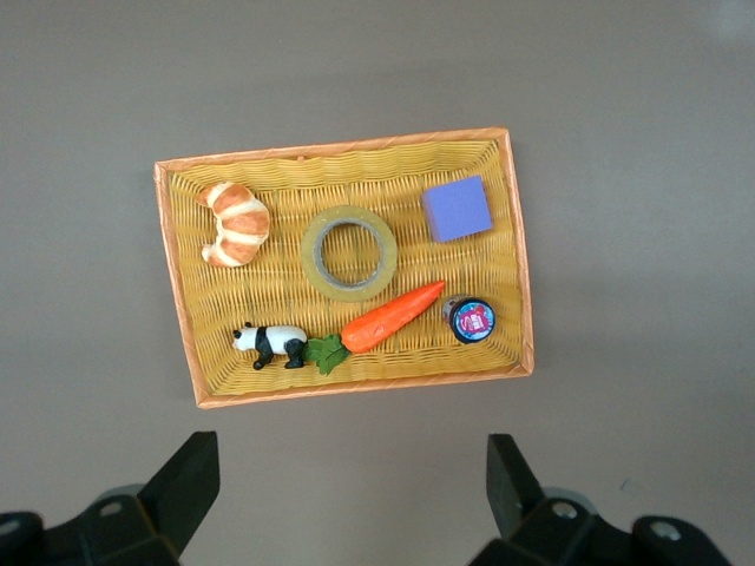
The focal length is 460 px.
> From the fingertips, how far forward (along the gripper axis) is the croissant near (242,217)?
36.2 cm.
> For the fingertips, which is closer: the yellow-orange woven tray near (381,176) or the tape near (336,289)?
The tape.
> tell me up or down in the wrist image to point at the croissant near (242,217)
Up.
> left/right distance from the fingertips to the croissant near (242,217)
14.7 cm to the left.
